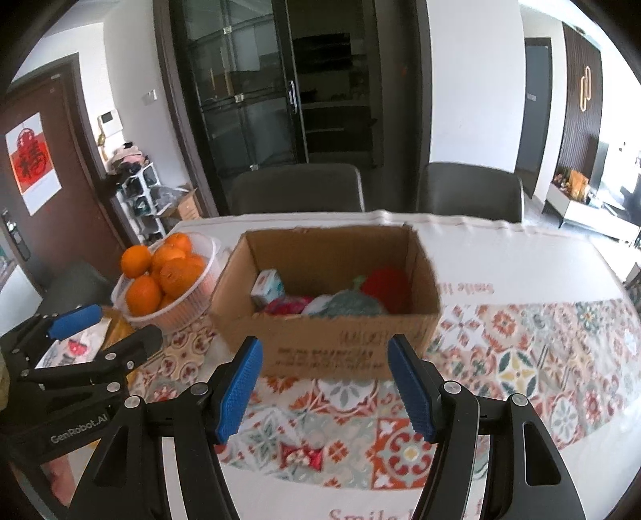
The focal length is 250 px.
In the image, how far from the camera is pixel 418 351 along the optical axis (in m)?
0.238

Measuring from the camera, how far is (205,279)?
0.405 meters

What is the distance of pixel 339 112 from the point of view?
147.6cm

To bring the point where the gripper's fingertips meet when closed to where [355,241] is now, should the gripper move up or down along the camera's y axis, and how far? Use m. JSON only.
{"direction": "up", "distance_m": 0.082}

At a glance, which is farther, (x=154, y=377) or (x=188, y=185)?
(x=188, y=185)

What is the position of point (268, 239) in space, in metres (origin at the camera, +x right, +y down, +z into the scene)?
(-0.076, -0.050, 0.332)

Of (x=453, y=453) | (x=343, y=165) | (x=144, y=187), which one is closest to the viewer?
(x=453, y=453)

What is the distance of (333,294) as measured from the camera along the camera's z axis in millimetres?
399

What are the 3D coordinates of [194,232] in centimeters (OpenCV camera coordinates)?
(-30.0, -10.0, 51.1)

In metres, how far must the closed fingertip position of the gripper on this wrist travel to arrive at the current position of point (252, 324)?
0.120

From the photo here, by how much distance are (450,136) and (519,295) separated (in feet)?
3.626

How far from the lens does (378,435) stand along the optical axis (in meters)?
0.258

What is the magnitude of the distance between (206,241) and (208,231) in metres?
0.183

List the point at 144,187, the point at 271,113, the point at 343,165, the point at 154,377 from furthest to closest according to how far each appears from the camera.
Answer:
the point at 144,187 > the point at 271,113 > the point at 343,165 > the point at 154,377

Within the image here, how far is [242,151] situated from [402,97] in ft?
3.511

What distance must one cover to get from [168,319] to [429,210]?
2.200ft

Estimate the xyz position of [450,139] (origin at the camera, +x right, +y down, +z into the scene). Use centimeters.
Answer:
(69.7, -75.3, 107.7)

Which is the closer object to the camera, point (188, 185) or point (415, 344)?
point (415, 344)

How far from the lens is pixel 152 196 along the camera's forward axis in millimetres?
1410

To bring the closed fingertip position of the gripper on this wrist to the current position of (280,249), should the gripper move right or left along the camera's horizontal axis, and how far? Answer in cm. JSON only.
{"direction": "left", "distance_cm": 6.2}

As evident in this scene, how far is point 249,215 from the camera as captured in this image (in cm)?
67.3

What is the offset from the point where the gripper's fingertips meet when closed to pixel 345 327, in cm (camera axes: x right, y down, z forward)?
(1.7, 1.0, 8.6)

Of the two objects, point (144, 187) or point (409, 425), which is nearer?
point (409, 425)

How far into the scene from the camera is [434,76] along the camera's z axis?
0.850 m

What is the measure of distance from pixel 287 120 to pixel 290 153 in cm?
22.1

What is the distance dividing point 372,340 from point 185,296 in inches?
12.06

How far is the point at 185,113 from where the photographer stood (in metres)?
1.173
